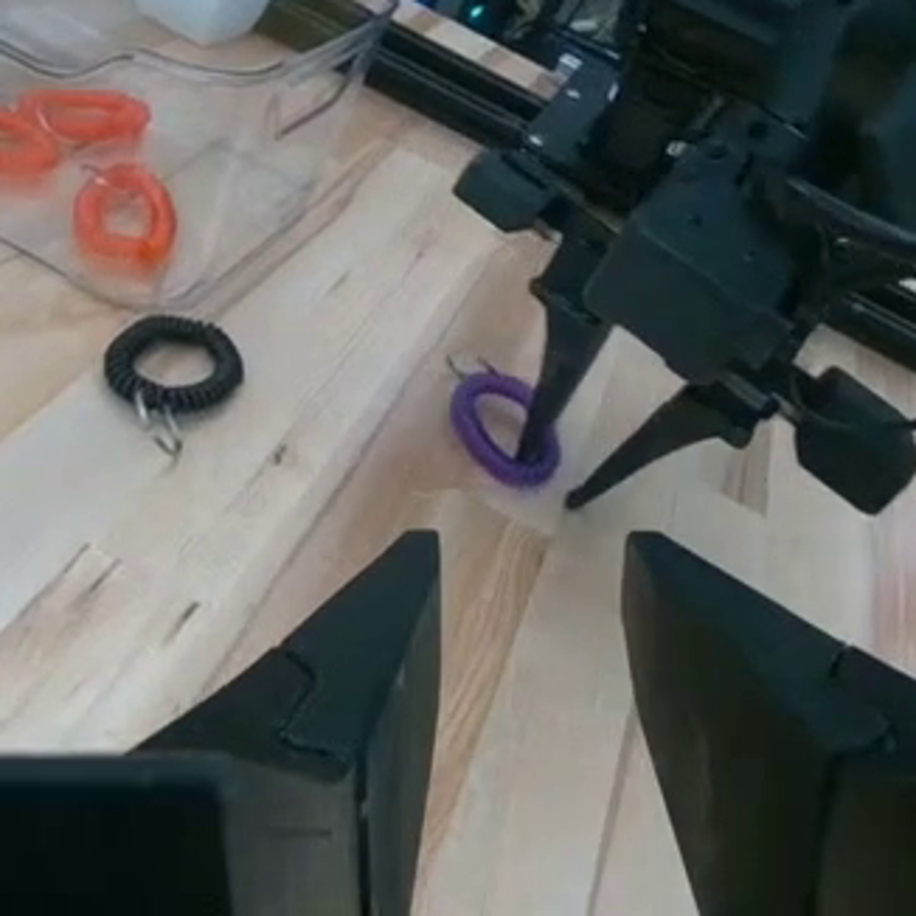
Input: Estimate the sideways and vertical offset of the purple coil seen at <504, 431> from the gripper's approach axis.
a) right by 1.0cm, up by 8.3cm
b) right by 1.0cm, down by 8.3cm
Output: b
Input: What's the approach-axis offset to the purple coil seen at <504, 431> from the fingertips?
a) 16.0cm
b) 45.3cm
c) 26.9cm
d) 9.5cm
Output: c
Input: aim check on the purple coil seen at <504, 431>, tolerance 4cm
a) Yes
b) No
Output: b
